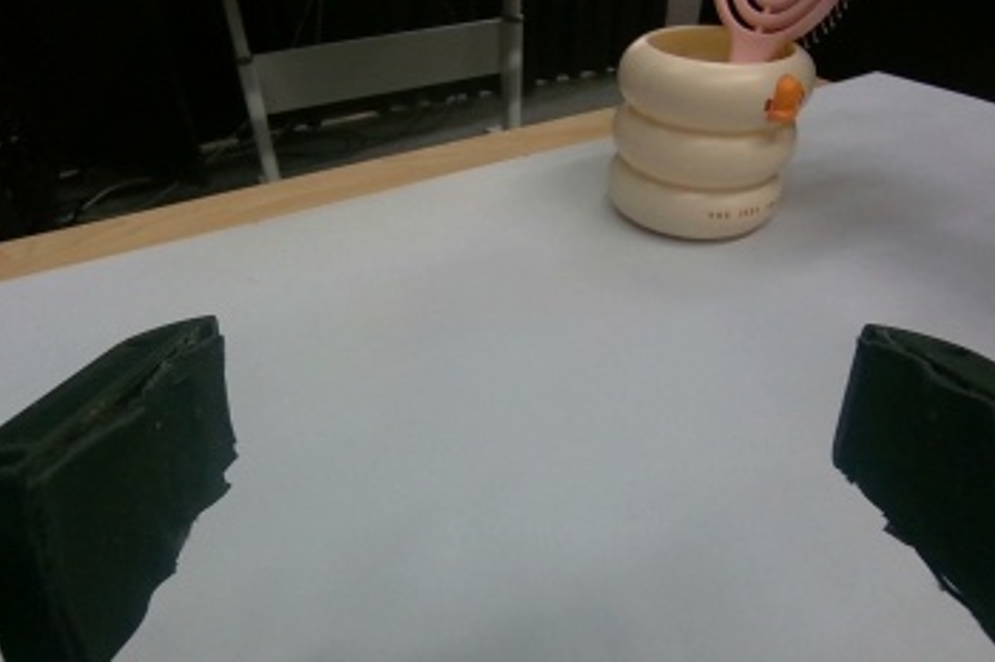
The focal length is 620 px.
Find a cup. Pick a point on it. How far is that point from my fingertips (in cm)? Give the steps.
Where the fingertips would meet: at (527, 362), depth ≈ 11.4 cm
Cup: at (706, 115), depth ≈ 31.1 cm
Forward = object depth - fingertip depth = 31.1 - 11.4 = 19.7 cm
Right of the fingertips ≈ 10.8 cm
Down from the fingertips ≈ -11.2 cm
Distance = sqrt(forward^2 + right^2 + down^2) = sqrt(19.7^2 + 10.8^2 + (-11.2)^2) = 25.1 cm
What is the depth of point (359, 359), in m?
0.286
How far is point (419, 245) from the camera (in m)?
0.366
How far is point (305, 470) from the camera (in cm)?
23.7
